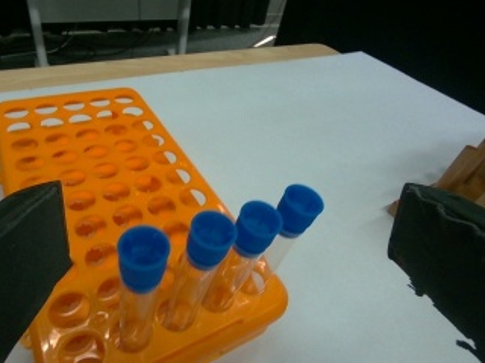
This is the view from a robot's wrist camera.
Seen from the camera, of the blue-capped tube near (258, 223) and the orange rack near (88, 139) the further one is the orange rack.
